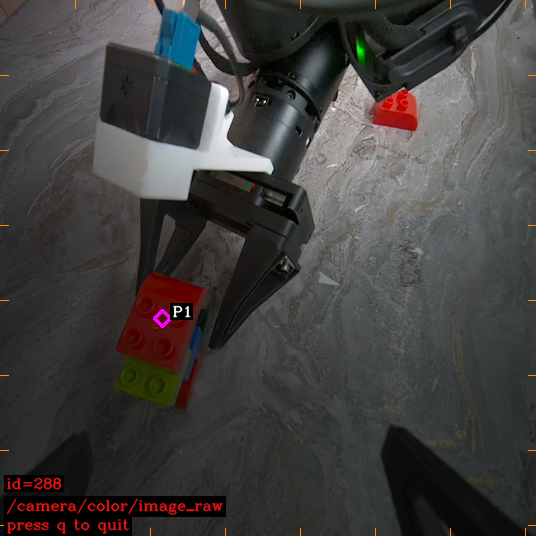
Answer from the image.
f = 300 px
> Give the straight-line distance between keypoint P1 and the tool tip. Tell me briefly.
About 76 millimeters from keypoint P1.
